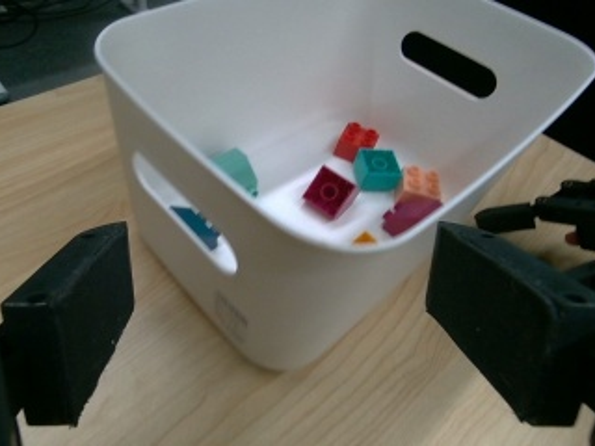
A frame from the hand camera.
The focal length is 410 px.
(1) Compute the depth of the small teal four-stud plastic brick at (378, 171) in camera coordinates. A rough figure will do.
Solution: Roughly 34 cm.
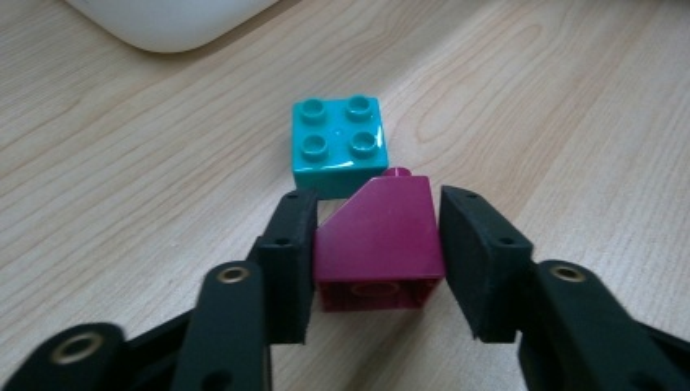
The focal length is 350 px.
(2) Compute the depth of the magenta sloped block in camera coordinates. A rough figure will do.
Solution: Roughly 7 cm.
